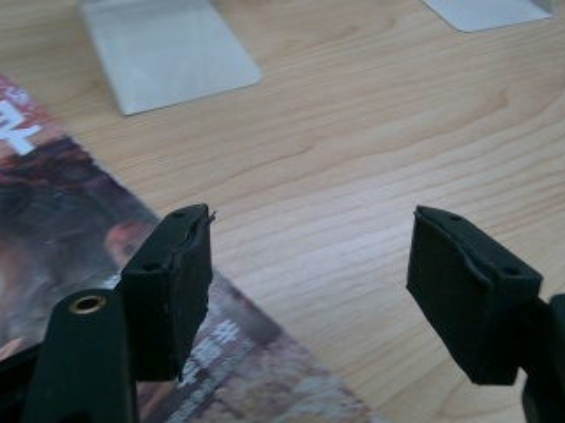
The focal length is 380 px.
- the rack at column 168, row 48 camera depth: 24 cm.
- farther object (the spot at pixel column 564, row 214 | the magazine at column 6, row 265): The spot at pixel column 564, row 214.
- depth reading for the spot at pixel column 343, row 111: 22 cm.
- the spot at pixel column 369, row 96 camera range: 23 cm.
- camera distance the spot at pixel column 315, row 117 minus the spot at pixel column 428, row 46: -5 cm.
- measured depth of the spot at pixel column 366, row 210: 18 cm.
